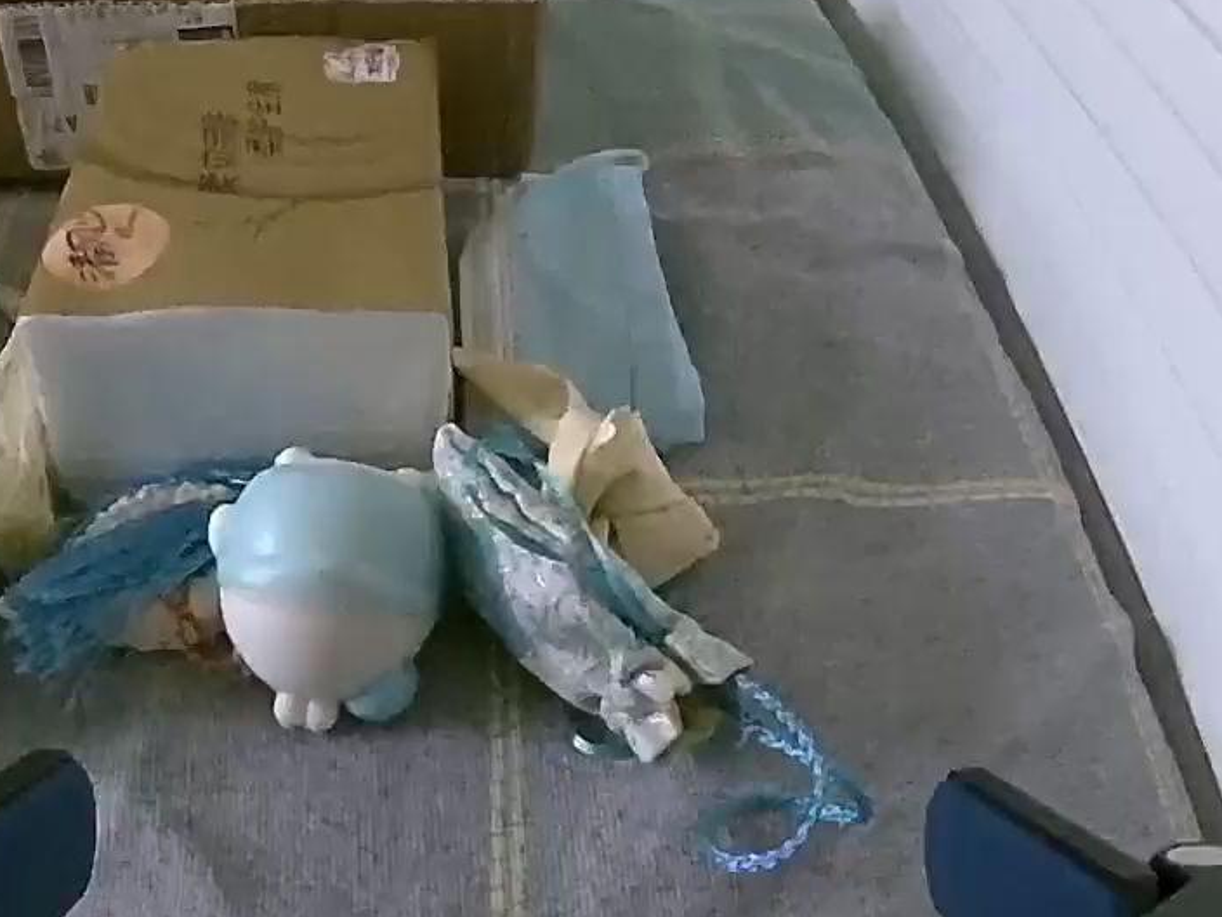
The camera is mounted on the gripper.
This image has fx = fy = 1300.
Give me the width of the rounded blue-and-white toy at pixel x=309, y=600, please. Use m. Roughly is fine. Just the number.
Answer: 0.05
How far does the open cardboard box at pixel x=197, y=13 sit from the rounded blue-and-white toy at pixel x=309, y=600? Use m. Roughly is fine. Just the number.
Answer: 0.20
Tell me the distance from the viewpoint to the bed at pixel x=384, y=897. Use m. Roughly is fine. Just the number.
Answer: 0.24
how far away is the kraft-wrapped package at pixel x=249, y=271 from the bed at pixel x=384, y=897
Use m. Roughly is fine. Just the number.
Answer: 0.13
Do you think the kraft-wrapped package at pixel x=249, y=271 or the open cardboard box at pixel x=197, y=13 is closer to the camera?
Answer: kraft-wrapped package
